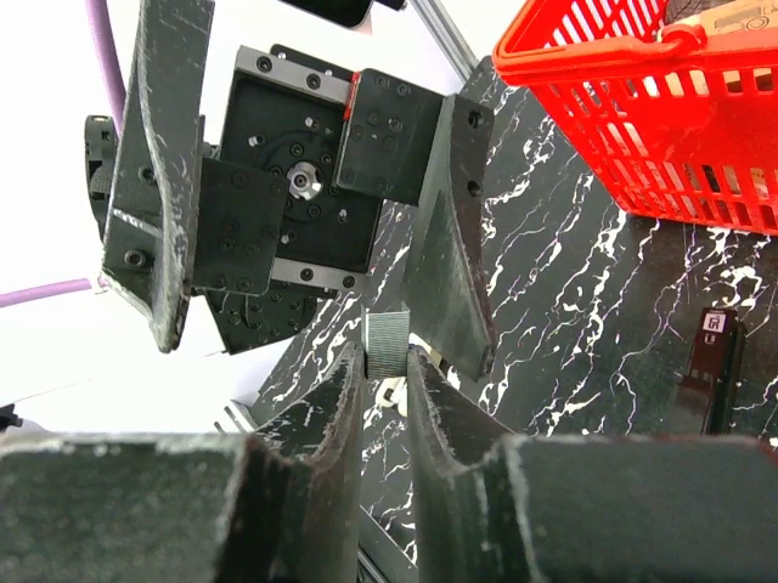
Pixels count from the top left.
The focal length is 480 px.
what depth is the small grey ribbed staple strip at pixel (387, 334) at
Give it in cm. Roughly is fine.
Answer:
13
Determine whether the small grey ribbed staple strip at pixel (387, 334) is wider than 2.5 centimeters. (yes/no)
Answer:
No.
